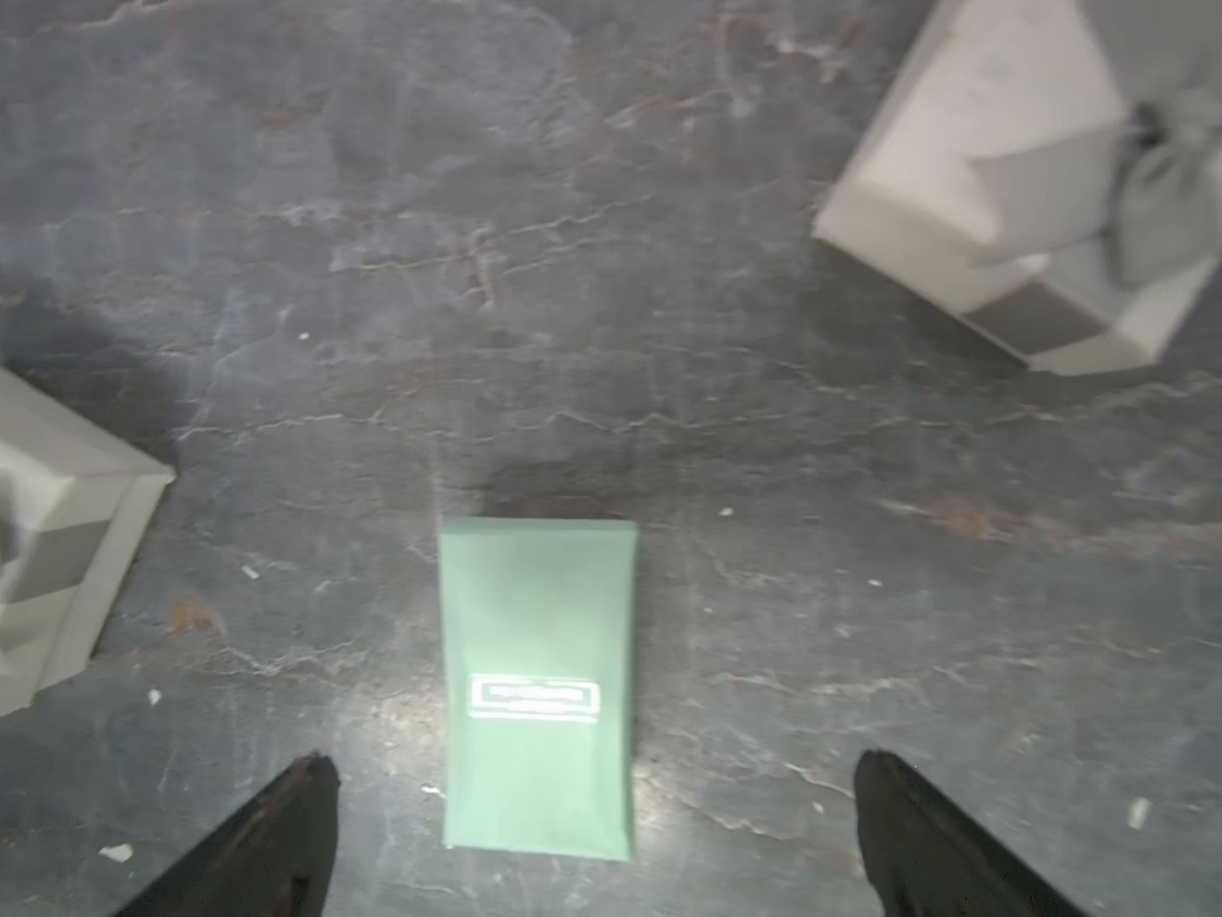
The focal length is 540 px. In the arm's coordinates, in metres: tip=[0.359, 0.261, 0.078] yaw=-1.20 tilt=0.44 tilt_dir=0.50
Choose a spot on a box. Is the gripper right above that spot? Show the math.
Box: at (539, 686)
Where the gripper would land: (613, 690)
Error right in the picture ~ -0.019 m
Error up in the picture ~ 0.000 m
Picture right, in the arm's axes = (cos(yaw), sin(yaw)) = (cos(-1.20), sin(-1.20)) = (0.362, -0.932)
Picture up, in the arm's axes = (-sin(yaw), cos(yaw)) = (0.932, 0.362)
Move = error right * picture right + error up * picture up = -0.019 * (0.362, -0.932) + 0.000 * (0.932, 0.362) = (-0.007, 0.018) m
New position = tip + move = (0.359, 0.261) + (-0.007, 0.018) = (0.352, 0.279) m
Length of the move = sqrt((-0.007)**2 + 0.018**2) = 0.019 m
Lined up (within 0.02 m)? 0.019 < 0.02, so yes
